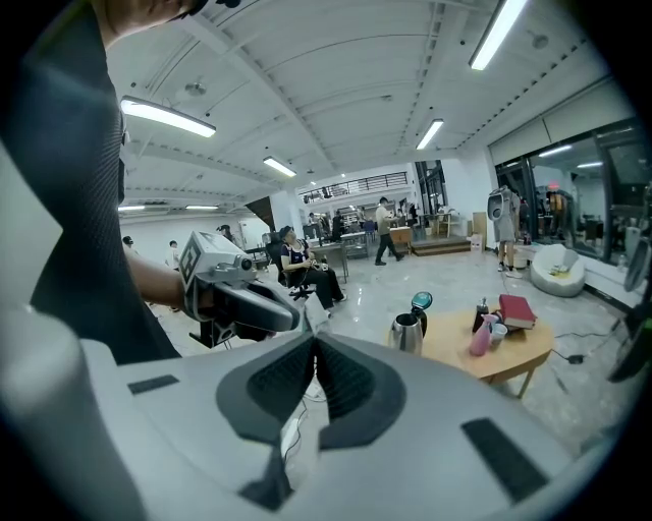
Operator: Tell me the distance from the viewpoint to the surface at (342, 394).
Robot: 0.07 m
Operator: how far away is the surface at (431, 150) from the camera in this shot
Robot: 3.06 m
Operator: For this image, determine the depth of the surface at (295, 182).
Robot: 4.47 m
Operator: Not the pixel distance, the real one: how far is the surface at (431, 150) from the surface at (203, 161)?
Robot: 5.36 m
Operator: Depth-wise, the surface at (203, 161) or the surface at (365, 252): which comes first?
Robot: the surface at (203, 161)
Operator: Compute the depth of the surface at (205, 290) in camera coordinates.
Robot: 0.14 m
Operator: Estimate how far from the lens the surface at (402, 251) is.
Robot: 3.97 m
